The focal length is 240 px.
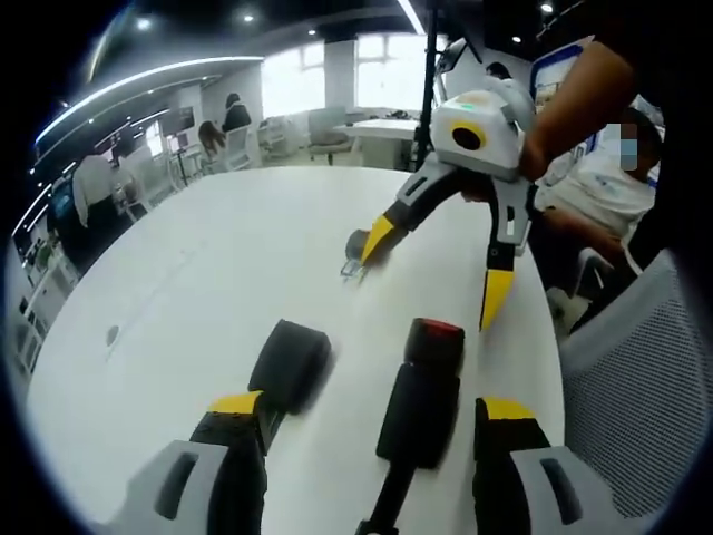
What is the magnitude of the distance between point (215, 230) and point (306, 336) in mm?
362

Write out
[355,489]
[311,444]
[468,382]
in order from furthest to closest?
[468,382]
[311,444]
[355,489]

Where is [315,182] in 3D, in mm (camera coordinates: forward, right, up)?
(554, -125, 272)

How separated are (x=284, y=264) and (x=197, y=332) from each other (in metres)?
0.149

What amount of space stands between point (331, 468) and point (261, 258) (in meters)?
0.288

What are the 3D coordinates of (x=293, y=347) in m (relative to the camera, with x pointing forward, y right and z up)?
(0.189, -0.060, -0.049)

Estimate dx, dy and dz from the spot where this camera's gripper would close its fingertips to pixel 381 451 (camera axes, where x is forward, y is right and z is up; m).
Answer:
(0.019, 0.008, -0.053)

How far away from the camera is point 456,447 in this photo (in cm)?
14.8

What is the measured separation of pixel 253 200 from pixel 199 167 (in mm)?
3700

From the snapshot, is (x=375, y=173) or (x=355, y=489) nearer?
(x=355, y=489)

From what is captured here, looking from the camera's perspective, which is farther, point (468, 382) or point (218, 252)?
point (218, 252)

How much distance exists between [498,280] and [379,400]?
0.449 ft

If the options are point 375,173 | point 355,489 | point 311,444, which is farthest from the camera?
point 375,173

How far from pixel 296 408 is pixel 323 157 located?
3933 millimetres

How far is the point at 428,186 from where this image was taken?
20.3 centimetres

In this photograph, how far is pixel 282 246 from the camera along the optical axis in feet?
1.124

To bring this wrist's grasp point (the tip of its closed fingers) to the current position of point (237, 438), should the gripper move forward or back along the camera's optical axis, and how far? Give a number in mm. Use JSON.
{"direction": "back", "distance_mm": 53}

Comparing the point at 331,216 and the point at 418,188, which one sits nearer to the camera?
the point at 418,188

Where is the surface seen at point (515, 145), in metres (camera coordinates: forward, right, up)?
(0.130, 0.116, 0.110)

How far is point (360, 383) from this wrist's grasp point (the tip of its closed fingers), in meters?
0.083

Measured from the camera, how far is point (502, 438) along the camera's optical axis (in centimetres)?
6.4

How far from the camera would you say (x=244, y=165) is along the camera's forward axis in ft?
8.736

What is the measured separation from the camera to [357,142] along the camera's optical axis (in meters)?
1.994

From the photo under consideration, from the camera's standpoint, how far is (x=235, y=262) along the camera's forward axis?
320 mm

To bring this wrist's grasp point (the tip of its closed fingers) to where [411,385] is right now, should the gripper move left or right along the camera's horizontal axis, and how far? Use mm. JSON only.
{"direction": "right", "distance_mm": 31}

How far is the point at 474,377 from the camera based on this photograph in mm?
192

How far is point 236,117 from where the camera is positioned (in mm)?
2248
